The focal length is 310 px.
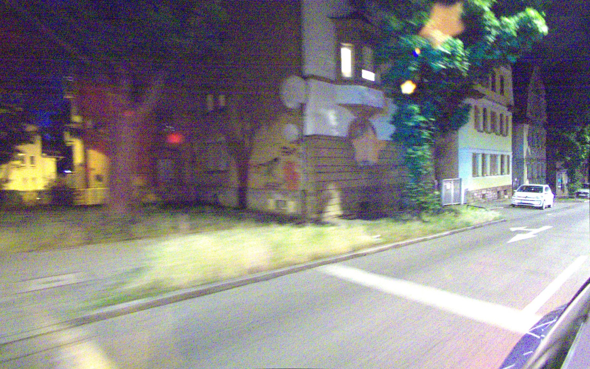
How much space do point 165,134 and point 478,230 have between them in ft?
55.4

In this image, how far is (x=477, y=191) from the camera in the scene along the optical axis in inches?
800

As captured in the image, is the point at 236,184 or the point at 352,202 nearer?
the point at 352,202

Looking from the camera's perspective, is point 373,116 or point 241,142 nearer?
point 373,116

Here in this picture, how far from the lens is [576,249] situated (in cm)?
678

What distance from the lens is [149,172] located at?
61.7 feet

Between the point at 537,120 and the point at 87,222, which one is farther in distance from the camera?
the point at 537,120

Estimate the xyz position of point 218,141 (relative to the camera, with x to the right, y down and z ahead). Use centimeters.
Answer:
(-389, -200, 1623)

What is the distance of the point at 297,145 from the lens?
11.3m

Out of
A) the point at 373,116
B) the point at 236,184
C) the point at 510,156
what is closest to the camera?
the point at 373,116

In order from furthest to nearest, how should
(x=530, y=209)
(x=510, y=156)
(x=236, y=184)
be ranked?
(x=510, y=156)
(x=530, y=209)
(x=236, y=184)

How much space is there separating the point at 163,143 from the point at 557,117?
35.9 meters

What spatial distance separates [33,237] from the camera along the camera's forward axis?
256 inches

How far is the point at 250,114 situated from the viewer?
1370 centimetres

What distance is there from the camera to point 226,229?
8.43 m

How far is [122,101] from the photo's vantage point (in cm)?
884

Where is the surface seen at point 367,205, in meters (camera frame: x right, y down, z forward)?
(3.18, 0.97, 12.67)

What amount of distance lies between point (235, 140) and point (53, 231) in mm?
8888

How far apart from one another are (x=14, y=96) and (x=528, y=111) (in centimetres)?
3803

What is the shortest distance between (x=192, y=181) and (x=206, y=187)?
6.55ft

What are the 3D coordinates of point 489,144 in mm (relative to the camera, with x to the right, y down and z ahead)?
(14130, -2474, 21724)

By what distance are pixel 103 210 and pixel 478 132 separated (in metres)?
21.7

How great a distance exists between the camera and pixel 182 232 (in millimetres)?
7964
